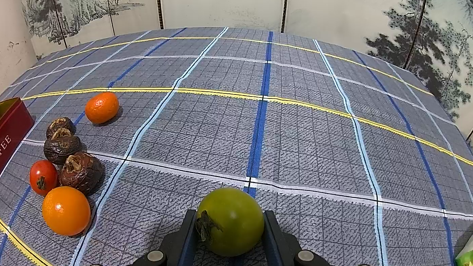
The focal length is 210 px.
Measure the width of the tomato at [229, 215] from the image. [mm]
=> 34 millimeters
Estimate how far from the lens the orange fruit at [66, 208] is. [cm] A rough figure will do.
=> 10 centimeters
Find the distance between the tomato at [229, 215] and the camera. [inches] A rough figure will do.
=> 4 inches
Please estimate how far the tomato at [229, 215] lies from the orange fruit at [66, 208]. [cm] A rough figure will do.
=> 11 centimeters
